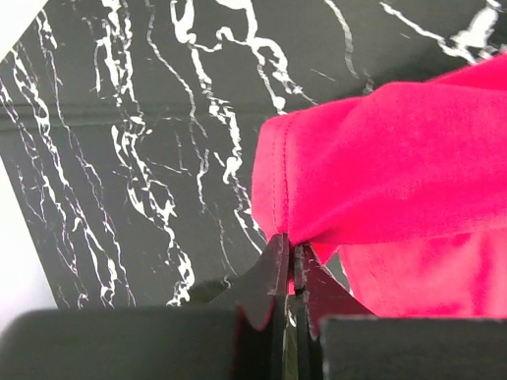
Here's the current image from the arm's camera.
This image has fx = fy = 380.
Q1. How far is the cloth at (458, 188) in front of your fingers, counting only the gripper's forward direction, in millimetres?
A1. 13 mm

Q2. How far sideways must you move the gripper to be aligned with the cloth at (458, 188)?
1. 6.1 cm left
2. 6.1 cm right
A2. 2.

